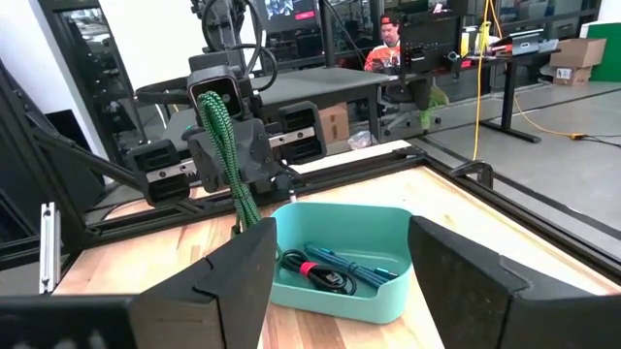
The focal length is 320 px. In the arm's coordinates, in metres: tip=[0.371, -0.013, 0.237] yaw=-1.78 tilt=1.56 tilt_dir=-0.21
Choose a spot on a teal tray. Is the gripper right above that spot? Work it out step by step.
Teal tray: pixel (359, 231)
Spot straight below the gripper: below the picture
Gap right in the picture ≈ 0.023 m
Gap up in the picture ≈ 0.303 m
Picture right, in the arm's axes = (cos(yaw), sin(yaw)) = (cos(-1.78), sin(-1.78)) = (-0.208, -0.978)
Picture up, in the arm's axes = (-sin(yaw), cos(yaw)) = (0.978, -0.208)
Move = gap right * picture right + gap up * picture up = 0.023 * (-0.208, -0.978) + 0.303 * (0.978, -0.208) = (0.292, -0.086) m
New position = tip + move = (0.371, -0.013) + (0.292, -0.086) = (0.663, -0.099) m
Length of the move = sqrt(0.292^2 + (-0.086)^2) = 0.304 m
Lined up (within 0.02 m)? 0.304 >= 0.02, so no
